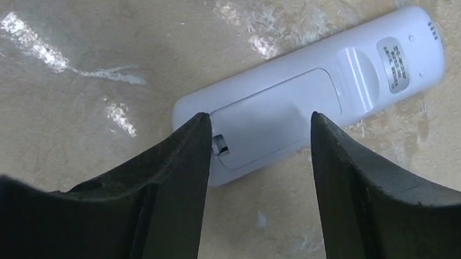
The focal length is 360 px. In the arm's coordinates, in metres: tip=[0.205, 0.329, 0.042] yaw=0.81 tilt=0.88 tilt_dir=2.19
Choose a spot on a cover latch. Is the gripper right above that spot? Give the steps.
Cover latch: pixel (220, 145)
Spot straight below the gripper: (257, 118)
Offset right in the picture ≈ -0.017 m
Offset up in the picture ≈ -0.011 m
Picture right, in the arm's axes = (cos(yaw), sin(yaw)) = (cos(0.81), sin(0.81)) = (0.689, 0.724)
Picture up, in the arm's axes = (-sin(yaw), cos(yaw)) = (-0.724, 0.689)
Move = offset right * picture right + offset up * picture up = -0.017 * (0.689, 0.724) + (-0.011) * (-0.724, 0.689) = (-0.004, -0.020) m
Goal = tip + move = (0.205, 0.329) + (-0.004, -0.020) = (0.201, 0.309) m
Distance to move = sqrt((-0.004)^2 + (-0.020)^2) = 0.02040 m
Lined up (within 0.02 m)? 0.02040 >= 0.02, so no
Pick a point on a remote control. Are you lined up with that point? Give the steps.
Remote control: pixel (311, 95)
Spot straight below the gripper: (257, 118)
Offset right in the picture ≈ 0.025 m
Offset up in the picture ≈ 0.010 m
Picture right, in the arm's axes = (cos(yaw), sin(yaw)) = (cos(0.81), sin(0.81)) = (0.689, 0.724)
Picture up, in the arm's axes = (-sin(yaw), cos(yaw)) = (-0.724, 0.689)
Move = offset right * picture right + offset up * picture up = 0.025 * (0.689, 0.724) + 0.010 * (-0.724, 0.689) = (0.010, 0.025) m
Goal = tip + move = (0.205, 0.329) + (0.010, 0.025) = (0.215, 0.354) m
Distance to move = sqrt(0.010^2 + 0.025^2) = 0.027 m
Lined up (within 0.02 m)? 0.027 >= 0.02, so no
